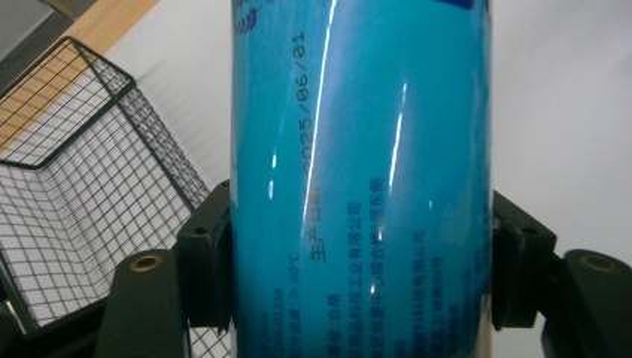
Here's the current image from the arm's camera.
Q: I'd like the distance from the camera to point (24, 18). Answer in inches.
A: 57.8 inches
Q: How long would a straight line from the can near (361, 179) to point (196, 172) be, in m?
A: 0.278 meters
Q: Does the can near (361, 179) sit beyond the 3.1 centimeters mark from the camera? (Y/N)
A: Y
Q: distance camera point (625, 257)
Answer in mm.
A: 229 millimeters
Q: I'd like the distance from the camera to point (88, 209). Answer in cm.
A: 32.4 centimeters
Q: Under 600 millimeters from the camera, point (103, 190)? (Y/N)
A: Y
